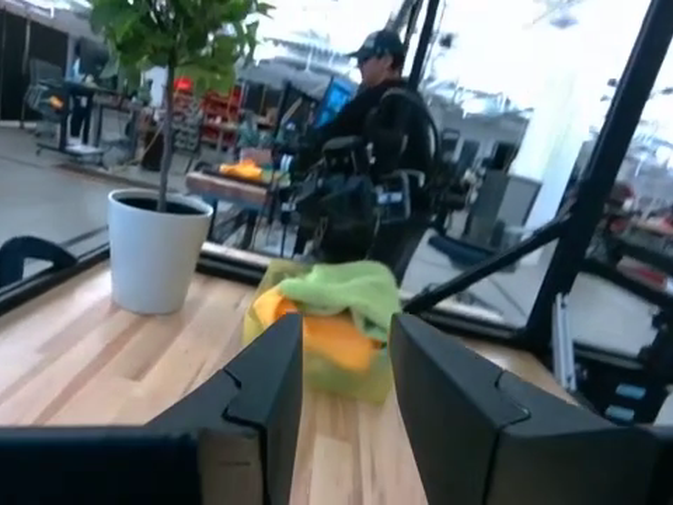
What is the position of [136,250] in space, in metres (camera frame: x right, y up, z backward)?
(-0.246, 0.003, -0.544)

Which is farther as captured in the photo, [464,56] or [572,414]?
[464,56]

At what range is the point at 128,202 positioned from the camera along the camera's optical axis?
598 mm

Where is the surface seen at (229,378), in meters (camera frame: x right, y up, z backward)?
(-0.017, -0.020, -0.070)

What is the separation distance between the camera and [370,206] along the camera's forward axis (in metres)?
0.617

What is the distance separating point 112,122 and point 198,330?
6.305 metres

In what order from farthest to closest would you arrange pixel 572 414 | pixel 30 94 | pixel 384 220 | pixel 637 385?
pixel 30 94 > pixel 637 385 > pixel 384 220 > pixel 572 414

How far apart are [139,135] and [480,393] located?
670.7cm

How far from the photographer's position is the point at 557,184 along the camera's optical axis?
4.111m

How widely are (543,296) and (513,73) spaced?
4350mm

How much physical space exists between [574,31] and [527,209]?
2.044 m

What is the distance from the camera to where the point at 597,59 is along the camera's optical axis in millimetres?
4245

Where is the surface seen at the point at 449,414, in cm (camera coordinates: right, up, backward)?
(1.8, -2.6, -7.4)

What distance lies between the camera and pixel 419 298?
0.786 m

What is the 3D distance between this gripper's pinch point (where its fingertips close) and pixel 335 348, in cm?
40.2

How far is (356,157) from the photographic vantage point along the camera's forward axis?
0.626m

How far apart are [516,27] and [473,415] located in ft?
16.960

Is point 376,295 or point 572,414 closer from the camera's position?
point 572,414

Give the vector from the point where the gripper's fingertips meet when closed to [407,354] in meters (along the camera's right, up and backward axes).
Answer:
(0.010, 0.000, 0.018)

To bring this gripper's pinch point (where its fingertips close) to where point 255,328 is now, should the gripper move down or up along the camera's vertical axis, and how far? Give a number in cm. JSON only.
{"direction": "down", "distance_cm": 6.4}

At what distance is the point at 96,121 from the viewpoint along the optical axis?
5.731 meters

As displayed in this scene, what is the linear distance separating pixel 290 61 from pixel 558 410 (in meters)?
5.117

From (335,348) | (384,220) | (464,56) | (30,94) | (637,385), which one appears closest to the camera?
(335,348)

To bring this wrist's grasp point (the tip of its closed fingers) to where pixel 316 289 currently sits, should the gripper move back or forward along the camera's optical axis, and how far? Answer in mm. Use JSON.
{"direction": "forward", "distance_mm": 401}

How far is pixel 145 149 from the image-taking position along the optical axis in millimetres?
5986

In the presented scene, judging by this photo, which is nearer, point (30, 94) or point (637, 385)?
point (637, 385)

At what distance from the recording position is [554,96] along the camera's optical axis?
14.415ft
